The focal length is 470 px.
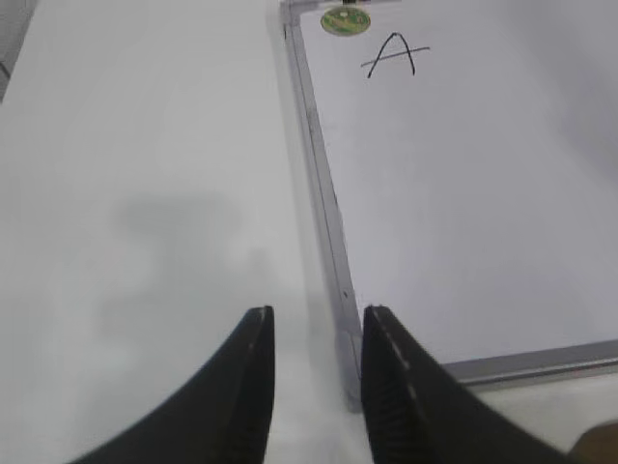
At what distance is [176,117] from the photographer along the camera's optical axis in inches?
18.26

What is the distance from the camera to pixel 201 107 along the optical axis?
47.1cm

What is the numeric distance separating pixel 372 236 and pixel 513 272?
0.343 feet

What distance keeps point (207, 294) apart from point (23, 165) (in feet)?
0.727

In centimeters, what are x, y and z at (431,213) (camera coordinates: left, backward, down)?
(-9.7, -37.9, -0.2)

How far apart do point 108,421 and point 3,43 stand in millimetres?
491

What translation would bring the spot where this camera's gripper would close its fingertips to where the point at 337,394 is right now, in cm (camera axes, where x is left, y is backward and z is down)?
(-1.6, -18.7, 8.0)

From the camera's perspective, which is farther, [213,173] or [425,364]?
[213,173]

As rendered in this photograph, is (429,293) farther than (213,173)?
No

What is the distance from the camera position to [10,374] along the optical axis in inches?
12.62

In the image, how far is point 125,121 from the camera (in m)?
0.461

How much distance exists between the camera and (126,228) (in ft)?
1.273

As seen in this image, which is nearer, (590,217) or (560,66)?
(590,217)

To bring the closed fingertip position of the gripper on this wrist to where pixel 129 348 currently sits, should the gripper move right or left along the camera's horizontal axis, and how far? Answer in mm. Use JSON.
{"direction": "left", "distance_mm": 126}

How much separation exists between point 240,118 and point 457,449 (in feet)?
1.398

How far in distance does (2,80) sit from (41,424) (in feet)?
1.320

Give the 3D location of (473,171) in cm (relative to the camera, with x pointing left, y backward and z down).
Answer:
(-13.9, -40.2, -3.8)

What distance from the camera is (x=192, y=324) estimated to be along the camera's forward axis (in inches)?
13.35

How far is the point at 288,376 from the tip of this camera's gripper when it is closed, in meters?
0.209

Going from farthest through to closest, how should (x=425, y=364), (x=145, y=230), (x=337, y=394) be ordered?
1. (x=145, y=230)
2. (x=337, y=394)
3. (x=425, y=364)

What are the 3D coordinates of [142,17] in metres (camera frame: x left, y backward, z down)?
(0.196, -0.563, -0.233)

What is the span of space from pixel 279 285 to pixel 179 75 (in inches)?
10.66

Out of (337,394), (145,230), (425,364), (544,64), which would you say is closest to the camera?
(425,364)

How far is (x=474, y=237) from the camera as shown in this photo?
365 mm

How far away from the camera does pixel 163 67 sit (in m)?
0.508

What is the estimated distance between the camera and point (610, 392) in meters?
0.304

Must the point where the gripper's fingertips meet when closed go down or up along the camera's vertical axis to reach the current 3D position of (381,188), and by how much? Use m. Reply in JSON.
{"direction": "up", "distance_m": 0.059}
